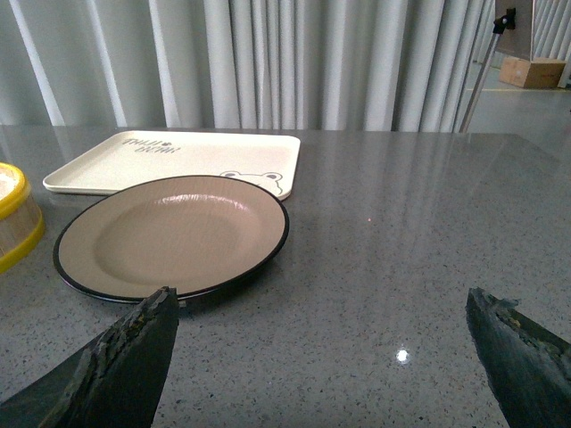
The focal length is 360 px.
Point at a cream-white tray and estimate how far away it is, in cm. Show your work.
Location: (131, 158)
Endpoints: (71, 161), (295, 167)
Span in pixels = √((295 - 71)² + (167 - 161)²) = 224 px
Physical span ≈ 37.4 cm
Depth = focal length × physical span / span in pixels = 360 × 37.4 / 224 = 60.1 cm
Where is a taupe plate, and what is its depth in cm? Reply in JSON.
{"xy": [193, 234], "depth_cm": 39.0}
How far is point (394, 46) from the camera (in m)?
0.695
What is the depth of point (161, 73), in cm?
73.9
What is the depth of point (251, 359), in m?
0.272
